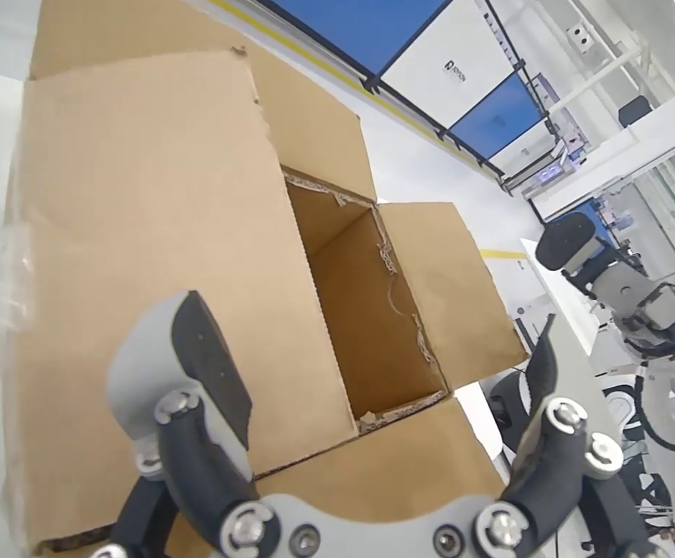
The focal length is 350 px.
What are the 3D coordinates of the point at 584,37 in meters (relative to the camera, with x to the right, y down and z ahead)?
(4.102, -4.085, 5.269)

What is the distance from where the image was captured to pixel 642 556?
54 mm

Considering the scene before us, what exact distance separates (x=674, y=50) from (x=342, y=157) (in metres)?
8.045

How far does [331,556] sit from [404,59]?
3.510 meters

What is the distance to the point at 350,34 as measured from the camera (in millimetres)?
2594

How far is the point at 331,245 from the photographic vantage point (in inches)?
17.94

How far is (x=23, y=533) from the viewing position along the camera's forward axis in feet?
0.383

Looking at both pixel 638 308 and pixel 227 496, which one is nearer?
pixel 227 496

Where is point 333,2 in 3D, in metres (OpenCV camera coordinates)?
(-0.033, -1.846, 2.340)

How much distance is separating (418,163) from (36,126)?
321.6 centimetres

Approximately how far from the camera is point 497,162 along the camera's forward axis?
16.728 ft

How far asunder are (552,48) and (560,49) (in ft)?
0.540

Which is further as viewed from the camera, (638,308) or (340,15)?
(340,15)

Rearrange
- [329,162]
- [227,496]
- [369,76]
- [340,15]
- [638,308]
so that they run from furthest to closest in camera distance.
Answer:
1. [369,76]
2. [340,15]
3. [329,162]
4. [638,308]
5. [227,496]

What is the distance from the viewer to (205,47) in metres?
0.301

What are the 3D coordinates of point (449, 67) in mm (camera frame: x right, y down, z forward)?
(1024, -1963, 3136)

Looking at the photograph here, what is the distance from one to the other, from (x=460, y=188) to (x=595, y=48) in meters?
4.539

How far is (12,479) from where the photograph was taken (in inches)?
4.90

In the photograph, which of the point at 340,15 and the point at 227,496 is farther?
the point at 340,15

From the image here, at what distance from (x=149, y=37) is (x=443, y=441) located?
384mm

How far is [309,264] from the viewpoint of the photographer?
48.4cm

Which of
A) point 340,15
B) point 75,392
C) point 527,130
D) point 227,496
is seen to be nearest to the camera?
point 227,496

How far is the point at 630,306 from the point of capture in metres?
0.266
